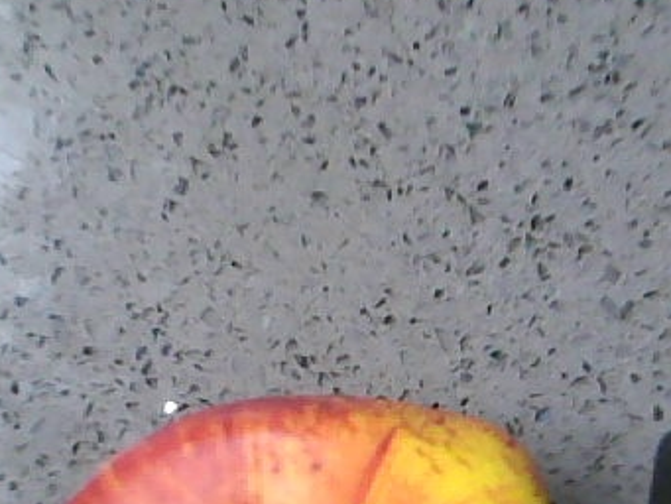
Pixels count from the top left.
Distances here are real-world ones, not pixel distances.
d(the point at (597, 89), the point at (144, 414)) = 9.8 cm
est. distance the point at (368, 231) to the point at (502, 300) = 2.6 cm
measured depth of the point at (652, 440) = 16.0 cm
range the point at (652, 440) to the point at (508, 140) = 5.6 cm
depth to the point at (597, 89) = 17.5 cm
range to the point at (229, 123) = 17.4 cm
